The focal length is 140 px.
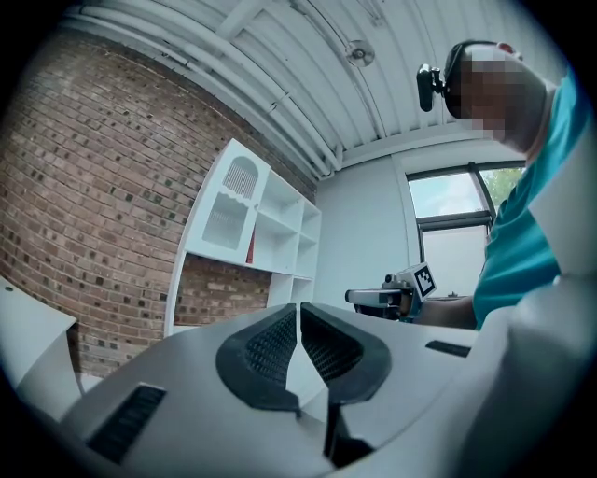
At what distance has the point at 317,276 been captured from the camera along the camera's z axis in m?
1.490

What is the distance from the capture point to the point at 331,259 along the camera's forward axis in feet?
4.823

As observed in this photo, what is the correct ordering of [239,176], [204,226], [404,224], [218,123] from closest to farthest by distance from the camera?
1. [204,226]
2. [239,176]
3. [218,123]
4. [404,224]

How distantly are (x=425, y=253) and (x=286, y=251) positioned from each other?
4.795ft

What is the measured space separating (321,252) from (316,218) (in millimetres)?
412

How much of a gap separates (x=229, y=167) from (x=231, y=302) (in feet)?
2.877

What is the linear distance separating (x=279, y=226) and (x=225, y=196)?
17.48 inches

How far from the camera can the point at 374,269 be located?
1181 millimetres

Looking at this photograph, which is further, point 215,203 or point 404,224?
point 404,224

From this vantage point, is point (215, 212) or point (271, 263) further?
point (271, 263)

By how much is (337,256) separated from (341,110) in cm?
160.9

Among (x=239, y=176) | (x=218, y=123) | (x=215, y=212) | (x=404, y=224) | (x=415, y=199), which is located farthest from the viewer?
(x=415, y=199)

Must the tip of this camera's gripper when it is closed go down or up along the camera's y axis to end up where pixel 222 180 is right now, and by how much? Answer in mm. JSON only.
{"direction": "up", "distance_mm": 332}

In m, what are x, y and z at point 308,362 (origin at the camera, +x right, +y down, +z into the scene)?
(0.063, 0.722, 0.651)

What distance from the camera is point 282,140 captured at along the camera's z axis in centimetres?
127.5

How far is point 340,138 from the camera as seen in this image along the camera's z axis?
5.081ft

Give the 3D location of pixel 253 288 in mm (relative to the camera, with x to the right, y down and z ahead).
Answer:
(-352, 412, 1060)

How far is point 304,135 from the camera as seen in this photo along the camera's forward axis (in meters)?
1.375

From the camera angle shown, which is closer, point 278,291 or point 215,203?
point 215,203

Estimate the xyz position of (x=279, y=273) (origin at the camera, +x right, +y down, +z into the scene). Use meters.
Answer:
(-0.130, 0.259, 0.996)

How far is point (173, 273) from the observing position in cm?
54.2

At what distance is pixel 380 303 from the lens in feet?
0.701

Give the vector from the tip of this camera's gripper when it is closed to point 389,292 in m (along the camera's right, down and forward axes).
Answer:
(0.158, 0.047, 0.108)

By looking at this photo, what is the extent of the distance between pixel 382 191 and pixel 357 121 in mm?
874

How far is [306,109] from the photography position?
123.1 centimetres

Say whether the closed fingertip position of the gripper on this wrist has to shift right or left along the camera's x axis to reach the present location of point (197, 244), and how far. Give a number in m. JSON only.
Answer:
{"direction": "left", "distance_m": 0.424}

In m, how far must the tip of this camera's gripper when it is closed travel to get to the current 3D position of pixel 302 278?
0.988
